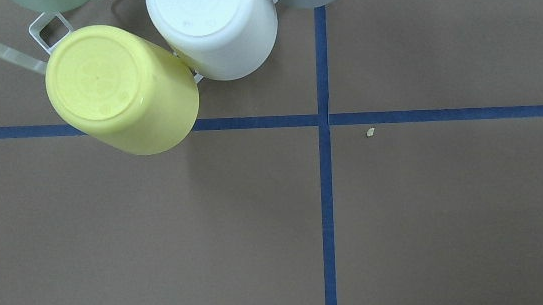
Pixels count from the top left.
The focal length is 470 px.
Query: How much length does the yellow cup at [116, 85] have? Roughly is fine.
Result: 10 centimetres
Query: Quick one: is the yellow cup at [116, 85] under 14 centimetres wide? Reply YES or NO.
Result: YES
Query: What is the depth value of the white cup at [210, 7]? Roughly is fine.
Result: 24 centimetres
Query: Between the white cup at [210, 7] and the yellow cup at [116, 85], what's the distance? Roughly is fine.
Result: 6 centimetres
